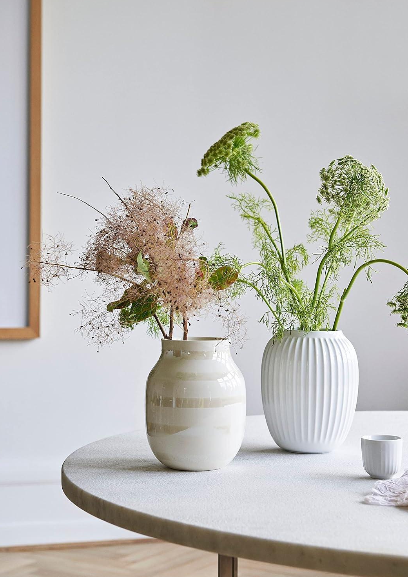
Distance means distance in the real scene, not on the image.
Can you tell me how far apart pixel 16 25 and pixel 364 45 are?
4.83 ft

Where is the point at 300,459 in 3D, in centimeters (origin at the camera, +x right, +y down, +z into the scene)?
(18, 32, 117)

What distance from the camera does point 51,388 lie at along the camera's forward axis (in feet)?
8.10

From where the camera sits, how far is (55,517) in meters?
2.42

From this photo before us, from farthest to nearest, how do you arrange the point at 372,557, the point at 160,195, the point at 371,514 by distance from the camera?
1. the point at 160,195
2. the point at 371,514
3. the point at 372,557

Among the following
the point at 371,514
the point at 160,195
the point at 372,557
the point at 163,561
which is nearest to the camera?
the point at 372,557

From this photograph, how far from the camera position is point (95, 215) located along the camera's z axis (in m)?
2.55

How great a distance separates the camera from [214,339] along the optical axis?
1102mm

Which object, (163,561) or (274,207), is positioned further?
(163,561)

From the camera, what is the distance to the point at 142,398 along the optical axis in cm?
254

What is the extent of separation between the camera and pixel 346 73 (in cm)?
275

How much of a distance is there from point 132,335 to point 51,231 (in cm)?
52

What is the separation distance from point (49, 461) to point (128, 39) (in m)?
1.72

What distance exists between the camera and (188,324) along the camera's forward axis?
107 cm

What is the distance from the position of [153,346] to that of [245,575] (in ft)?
3.02

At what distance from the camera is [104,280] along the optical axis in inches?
42.5

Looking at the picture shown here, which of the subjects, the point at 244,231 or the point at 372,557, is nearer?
the point at 372,557

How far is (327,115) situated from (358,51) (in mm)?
321

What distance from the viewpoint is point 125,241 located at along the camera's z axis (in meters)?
1.02

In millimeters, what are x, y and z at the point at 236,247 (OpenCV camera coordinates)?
(136, -174, 2647)

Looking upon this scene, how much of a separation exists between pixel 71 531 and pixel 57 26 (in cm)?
197

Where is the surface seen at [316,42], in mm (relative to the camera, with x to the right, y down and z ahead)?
(487, -1067, 2719)

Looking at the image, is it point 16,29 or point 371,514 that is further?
point 16,29
